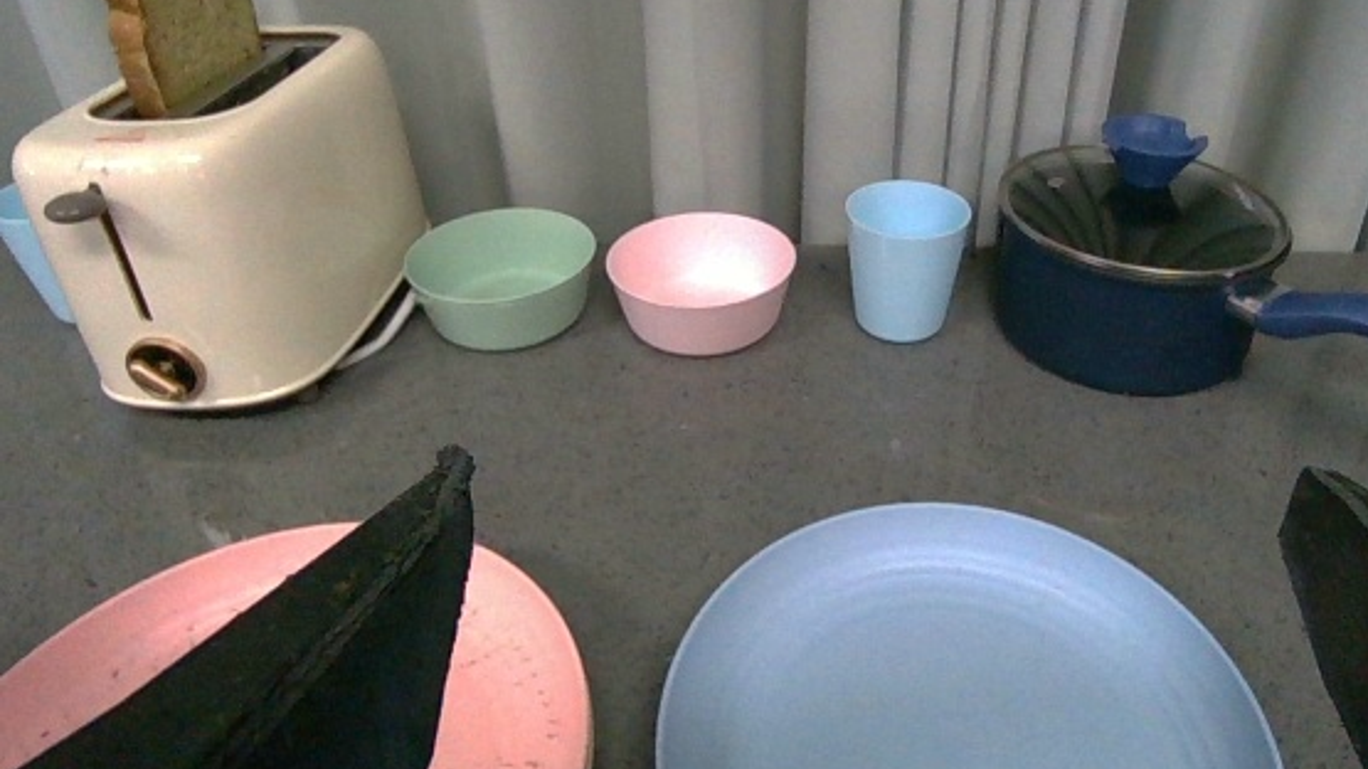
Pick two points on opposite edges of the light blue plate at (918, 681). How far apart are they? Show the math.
Real span ~ 22.1 cm
Edges: (669, 679), (1241, 679)
Span in pixels = 1241 - 669 = 572 px
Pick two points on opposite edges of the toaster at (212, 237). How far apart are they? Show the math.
Real span ~ 21.0 cm
Edges: (64, 292), (411, 165)
Span in pixels = sqrt((411 - 64)**2 + (292 - 165)**2) = 370 px
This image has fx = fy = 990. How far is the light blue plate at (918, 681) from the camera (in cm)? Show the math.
Distance from the camera = focal length * real span / span in pixels = 990 * 22.1 / 572 = 38.2 cm
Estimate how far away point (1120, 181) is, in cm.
60.9
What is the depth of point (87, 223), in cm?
46.3
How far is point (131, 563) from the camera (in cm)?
45.1
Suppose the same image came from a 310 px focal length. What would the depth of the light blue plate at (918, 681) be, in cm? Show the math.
Distance from the camera = focal length * real span / span in pixels = 310 * 22.1 / 572 = 12.0 cm
